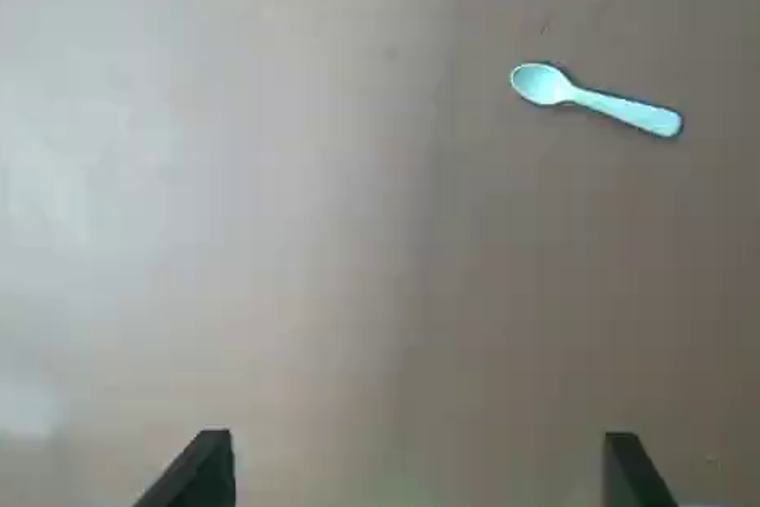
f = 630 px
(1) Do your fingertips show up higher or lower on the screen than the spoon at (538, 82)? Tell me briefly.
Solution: The fingertips are lower in the image.
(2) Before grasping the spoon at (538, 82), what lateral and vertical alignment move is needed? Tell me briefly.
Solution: The offset is 3.0 inches right and 5.0 inches up.
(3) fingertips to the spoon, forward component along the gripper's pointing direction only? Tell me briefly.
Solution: That'd be 16.4 inches.
